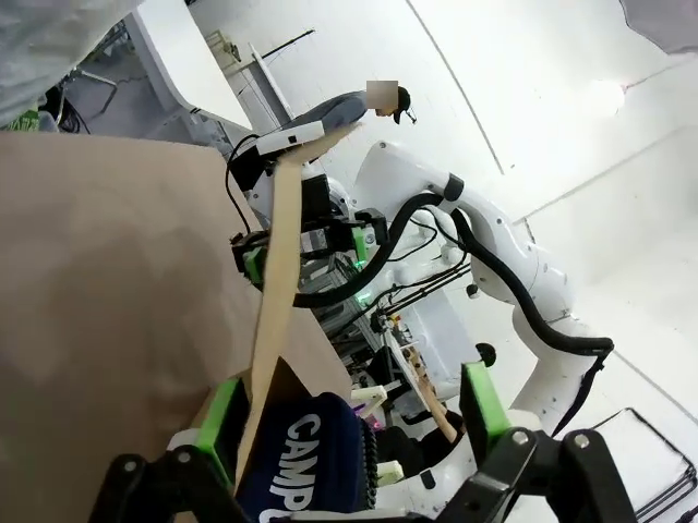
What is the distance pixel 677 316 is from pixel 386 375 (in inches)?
114.69

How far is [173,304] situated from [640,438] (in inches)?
121.22

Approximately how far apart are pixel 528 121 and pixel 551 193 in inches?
31.46

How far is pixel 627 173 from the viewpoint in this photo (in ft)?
11.887

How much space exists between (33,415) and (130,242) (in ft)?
0.714

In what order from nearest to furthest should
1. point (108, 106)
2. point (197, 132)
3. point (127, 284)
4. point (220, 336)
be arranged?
point (127, 284) → point (220, 336) → point (108, 106) → point (197, 132)

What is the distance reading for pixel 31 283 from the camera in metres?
0.208

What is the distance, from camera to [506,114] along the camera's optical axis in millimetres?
3647

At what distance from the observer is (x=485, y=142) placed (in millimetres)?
3737

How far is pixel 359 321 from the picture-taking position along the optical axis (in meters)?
2.310

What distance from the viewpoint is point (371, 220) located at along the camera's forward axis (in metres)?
0.377

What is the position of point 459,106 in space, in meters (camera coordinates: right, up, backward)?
(1.104, 1.630, -3.669)

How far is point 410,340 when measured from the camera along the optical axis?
8.541ft

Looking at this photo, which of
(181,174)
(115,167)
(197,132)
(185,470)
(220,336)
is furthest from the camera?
(197,132)

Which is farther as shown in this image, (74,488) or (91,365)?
(91,365)

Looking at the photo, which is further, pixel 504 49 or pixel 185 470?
pixel 504 49

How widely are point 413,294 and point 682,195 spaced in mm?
3923

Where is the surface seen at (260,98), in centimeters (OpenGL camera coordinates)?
(-79.7, 149.1, -321.3)

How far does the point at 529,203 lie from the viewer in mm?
3835

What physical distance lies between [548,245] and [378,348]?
2.569 meters

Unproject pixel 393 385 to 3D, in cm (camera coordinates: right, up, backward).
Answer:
(27.5, -76.0, -246.4)

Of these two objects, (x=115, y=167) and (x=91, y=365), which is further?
(x=115, y=167)

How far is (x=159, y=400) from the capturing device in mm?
288
